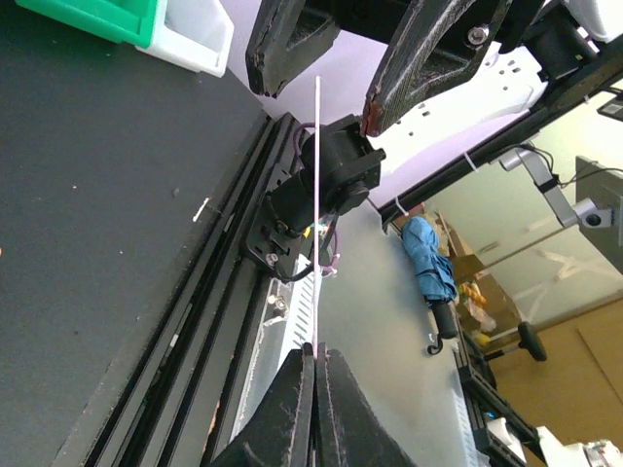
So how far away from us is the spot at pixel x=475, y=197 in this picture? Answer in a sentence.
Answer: The spot at pixel x=475, y=197 has a depth from the camera of 10.4 feet.
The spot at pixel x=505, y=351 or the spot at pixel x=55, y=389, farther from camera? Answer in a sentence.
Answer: Between the spot at pixel x=505, y=351 and the spot at pixel x=55, y=389, the greater distance from the camera belongs to the spot at pixel x=505, y=351.
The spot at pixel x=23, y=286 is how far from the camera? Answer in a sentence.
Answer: The spot at pixel x=23, y=286 is at a depth of 0.7 feet.
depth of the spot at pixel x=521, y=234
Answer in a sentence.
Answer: Relative to the camera, the spot at pixel x=521, y=234 sits at a depth of 9.9 feet.
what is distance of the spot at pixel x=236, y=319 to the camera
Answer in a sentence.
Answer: In this image, the depth of the spot at pixel x=236, y=319 is roughly 1.1 feet.
